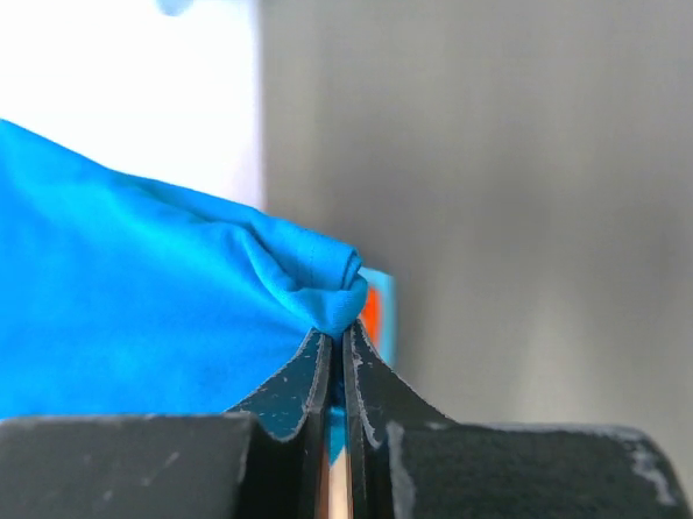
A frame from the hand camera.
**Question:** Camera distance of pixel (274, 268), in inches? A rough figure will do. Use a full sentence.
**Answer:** Pixel (274, 268) has a depth from the camera of 6 in.

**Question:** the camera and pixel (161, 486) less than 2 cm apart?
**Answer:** nope

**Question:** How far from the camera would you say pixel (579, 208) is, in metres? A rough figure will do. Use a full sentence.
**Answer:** Relative to the camera, pixel (579, 208) sits at a depth of 0.18 m.

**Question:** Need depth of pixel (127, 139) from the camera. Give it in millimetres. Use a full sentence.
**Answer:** The estimated depth of pixel (127, 139) from the camera is 427 mm.

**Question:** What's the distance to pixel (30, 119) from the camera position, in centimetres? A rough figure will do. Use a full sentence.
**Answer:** The estimated depth of pixel (30, 119) from the camera is 38 cm.

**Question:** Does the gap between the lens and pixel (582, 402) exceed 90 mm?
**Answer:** yep

